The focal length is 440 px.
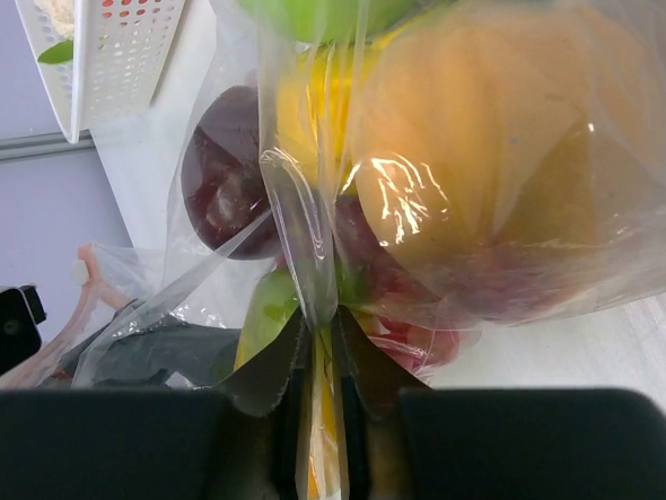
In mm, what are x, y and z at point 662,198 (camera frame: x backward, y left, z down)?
(-94, -70, -11)

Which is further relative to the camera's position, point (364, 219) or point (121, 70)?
point (121, 70)

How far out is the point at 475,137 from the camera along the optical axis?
91 millimetres

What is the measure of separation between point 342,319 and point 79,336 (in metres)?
0.19

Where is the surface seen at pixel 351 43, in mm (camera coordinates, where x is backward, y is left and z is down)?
(-124, -5, -58)

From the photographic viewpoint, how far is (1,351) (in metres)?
0.23

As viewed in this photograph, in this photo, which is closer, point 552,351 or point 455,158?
point 455,158

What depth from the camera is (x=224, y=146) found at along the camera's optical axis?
173 millimetres

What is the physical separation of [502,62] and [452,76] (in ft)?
0.03

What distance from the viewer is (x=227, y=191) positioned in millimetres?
171

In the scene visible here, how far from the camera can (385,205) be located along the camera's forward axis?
0.336 feet

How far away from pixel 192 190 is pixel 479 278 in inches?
4.98

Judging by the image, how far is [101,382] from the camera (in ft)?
0.77

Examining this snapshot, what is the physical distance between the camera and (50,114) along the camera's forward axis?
28.83 inches

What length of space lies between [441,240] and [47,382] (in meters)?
0.23

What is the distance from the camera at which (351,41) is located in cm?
12.5

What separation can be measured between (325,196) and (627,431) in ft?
0.32

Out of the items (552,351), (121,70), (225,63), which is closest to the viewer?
(552,351)

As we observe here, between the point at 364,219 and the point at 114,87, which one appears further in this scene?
the point at 114,87

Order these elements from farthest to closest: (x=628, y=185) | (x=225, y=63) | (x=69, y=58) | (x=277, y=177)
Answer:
(x=69, y=58), (x=225, y=63), (x=277, y=177), (x=628, y=185)

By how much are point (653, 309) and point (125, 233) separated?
0.83 metres

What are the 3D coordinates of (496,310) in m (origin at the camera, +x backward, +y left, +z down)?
(-0.109, -0.040, 0.015)

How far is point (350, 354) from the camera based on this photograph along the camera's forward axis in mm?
99
